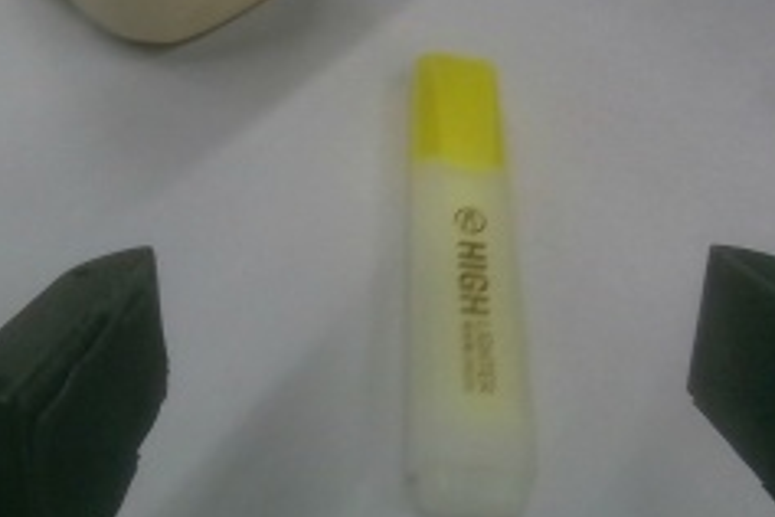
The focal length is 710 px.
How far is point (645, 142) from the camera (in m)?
0.210
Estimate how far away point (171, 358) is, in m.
0.150
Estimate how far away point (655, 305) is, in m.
0.179
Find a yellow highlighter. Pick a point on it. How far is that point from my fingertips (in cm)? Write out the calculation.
Where the fingertips would meet: pixel (420, 289), depth ≈ 11.4 cm
Yellow highlighter: pixel (469, 377), depth ≈ 14.2 cm
Ahead = object depth - fingertip depth = 14.2 - 11.4 = 2.8 cm
Right of the fingertips ≈ 1.2 cm
Down from the fingertips ≈ 1.9 cm
Straight-line distance = sqrt(ahead^2 + right^2 + down^2) = sqrt(2.8^2 + 1.2^2 + 1.9^2) = 3.6 cm
